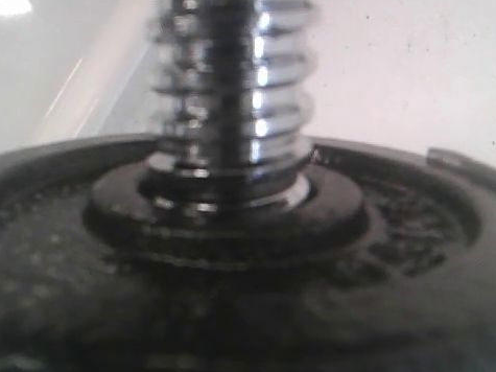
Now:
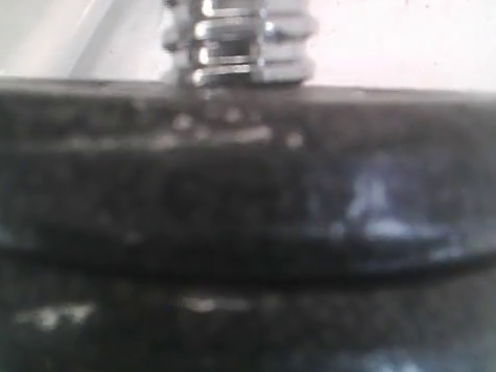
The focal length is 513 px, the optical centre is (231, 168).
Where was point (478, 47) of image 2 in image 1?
[475, 87]
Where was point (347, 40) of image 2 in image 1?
[355, 80]
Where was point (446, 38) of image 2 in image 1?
[445, 78]
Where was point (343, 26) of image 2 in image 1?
[351, 68]
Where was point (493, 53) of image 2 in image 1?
[488, 93]
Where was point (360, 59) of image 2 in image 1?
[368, 97]
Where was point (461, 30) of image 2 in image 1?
[459, 72]
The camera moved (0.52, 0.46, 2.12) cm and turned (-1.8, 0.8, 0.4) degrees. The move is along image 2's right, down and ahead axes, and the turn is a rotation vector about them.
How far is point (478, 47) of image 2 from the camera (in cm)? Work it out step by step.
Match in image 1: (475, 87)
Lens distortion: small
Without the rotation = (475, 87) rotated by (1.8, -0.8, -0.4) degrees = (467, 69)
Disparity in y = 69 - 47 = 22 px
Pixels from centre = 69 - 168 = -99 px
Depth = (focal length * move down - pixels from centre * move ahead) / disparity = (513 * 0.46 - (-99) * 2.12) / 22 = (235.98 - (-209.88)) / 22 = 445.86 / 22 = 20.3 cm
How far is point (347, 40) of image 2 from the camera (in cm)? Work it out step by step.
Match in image 1: (355, 80)
Lens distortion: small
Without the rotation = (355, 80) rotated by (1.8, -0.8, -0.4) degrees = (347, 63)
Disparity in y = 63 - 40 = 23 px
Pixels from centre = 63 - 168 = -105 px
Depth = (focal length * move down - pixels from centre * move ahead) / disparity = (513 * 0.46 - (-105) * 2.12) / 23 = (235.98 - (-222.6)) / 23 = 458.58 / 23 = 19.9 cm
